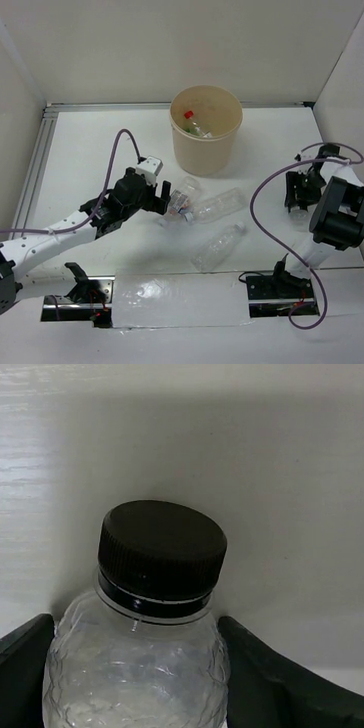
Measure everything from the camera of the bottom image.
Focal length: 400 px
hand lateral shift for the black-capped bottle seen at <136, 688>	right 0.2 centimeters
